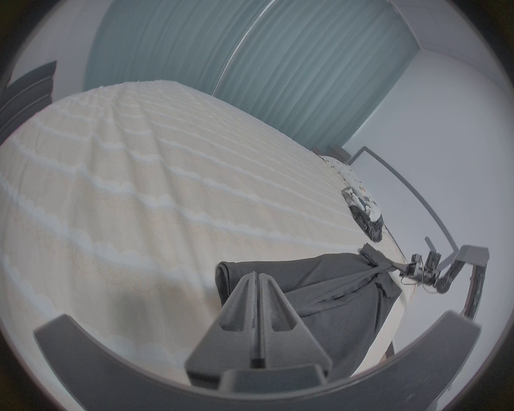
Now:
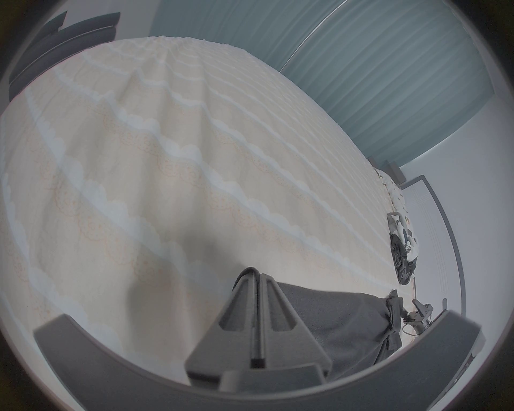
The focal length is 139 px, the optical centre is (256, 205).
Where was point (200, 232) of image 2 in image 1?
[192, 253]
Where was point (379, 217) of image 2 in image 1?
[333, 196]
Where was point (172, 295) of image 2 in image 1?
[189, 299]
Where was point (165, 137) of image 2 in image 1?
[142, 194]
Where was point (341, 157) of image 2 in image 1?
[284, 159]
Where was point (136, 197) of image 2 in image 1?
[140, 244]
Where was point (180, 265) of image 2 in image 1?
[187, 278]
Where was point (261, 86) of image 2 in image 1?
[199, 119]
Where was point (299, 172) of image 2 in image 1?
[249, 187]
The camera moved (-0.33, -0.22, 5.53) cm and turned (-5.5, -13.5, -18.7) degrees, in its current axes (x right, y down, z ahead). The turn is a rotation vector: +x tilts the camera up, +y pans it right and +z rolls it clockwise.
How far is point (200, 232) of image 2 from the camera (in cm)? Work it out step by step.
Match in image 1: (192, 253)
Lens distortion: too large to triangulate
Depth ≈ 10.0 cm
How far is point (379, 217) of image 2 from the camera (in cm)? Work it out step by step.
Match in image 1: (333, 196)
Lens distortion: too large to triangulate
Depth ≈ 43.2 cm
